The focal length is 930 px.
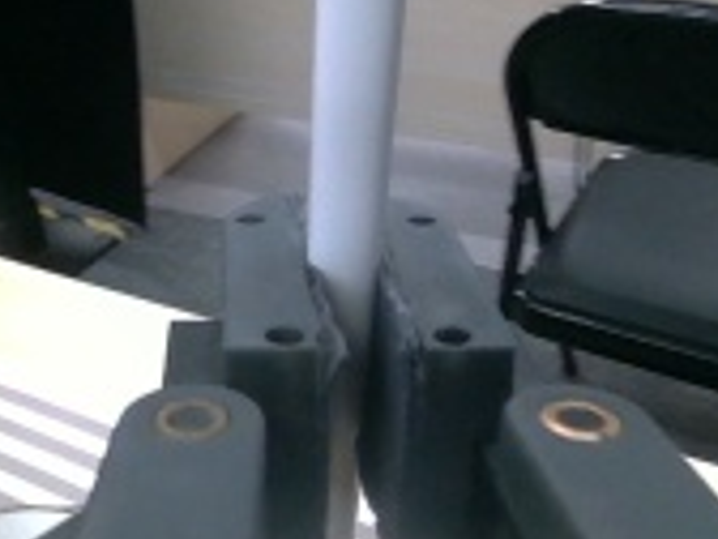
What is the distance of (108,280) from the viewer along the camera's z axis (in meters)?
1.798

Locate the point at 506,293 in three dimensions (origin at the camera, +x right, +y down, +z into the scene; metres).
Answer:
(0.162, 0.025, 1.081)

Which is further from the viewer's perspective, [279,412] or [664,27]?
[664,27]

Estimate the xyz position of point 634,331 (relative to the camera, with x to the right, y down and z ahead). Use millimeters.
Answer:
(277, 61, 993)

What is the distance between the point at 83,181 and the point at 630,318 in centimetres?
107.6

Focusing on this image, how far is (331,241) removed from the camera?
0.092 meters

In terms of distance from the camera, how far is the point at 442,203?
79.97 inches

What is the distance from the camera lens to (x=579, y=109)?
3.006ft

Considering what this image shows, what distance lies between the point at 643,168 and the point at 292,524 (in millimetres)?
1198

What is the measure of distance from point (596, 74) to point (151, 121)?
1366mm

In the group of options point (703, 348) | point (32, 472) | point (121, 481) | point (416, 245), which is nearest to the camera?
point (121, 481)

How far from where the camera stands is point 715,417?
4.759ft

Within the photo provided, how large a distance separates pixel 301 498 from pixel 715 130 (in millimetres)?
850

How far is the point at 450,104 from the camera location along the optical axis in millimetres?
1675

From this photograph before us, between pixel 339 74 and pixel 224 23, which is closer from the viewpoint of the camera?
pixel 339 74

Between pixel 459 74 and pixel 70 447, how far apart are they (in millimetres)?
1248

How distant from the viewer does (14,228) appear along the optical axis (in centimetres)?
180.1

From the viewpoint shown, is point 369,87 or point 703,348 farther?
point 703,348

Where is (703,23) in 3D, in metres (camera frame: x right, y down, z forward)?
(0.268, -0.194, 0.755)

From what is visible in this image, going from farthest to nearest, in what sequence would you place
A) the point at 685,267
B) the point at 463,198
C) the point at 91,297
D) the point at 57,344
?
the point at 463,198 > the point at 685,267 > the point at 91,297 > the point at 57,344

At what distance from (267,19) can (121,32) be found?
0.359m

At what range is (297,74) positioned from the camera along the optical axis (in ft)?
5.826

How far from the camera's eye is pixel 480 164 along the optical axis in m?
2.151
